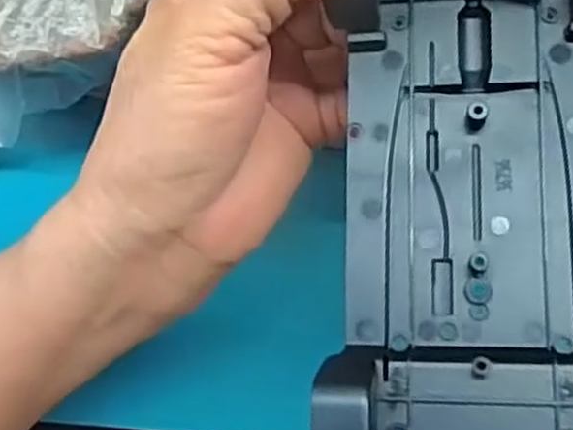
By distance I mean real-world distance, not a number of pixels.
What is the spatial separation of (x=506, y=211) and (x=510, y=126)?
0.023 meters

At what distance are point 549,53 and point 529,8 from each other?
0.014m

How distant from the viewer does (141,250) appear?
0.219 m

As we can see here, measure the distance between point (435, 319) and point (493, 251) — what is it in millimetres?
23

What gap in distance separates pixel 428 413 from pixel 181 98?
10.2 centimetres

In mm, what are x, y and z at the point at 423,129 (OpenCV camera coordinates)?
(37, -23, 210)

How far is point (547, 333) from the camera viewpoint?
7.53 inches

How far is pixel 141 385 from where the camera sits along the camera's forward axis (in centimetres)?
29.7

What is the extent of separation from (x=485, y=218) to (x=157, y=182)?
0.288 feet

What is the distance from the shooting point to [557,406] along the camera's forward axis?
7.22 inches

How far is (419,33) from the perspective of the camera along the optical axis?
215 mm

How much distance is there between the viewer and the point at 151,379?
0.976 ft

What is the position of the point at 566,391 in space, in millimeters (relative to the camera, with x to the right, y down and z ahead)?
(67, 43, 184)

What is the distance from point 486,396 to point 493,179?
2.23 inches

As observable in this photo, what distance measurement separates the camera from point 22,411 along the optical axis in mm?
270

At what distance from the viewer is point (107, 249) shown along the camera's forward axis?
21.9 centimetres

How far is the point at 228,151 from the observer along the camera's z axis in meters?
0.212

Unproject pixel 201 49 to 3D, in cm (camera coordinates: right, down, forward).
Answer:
(-2.2, -4.2, 19.6)
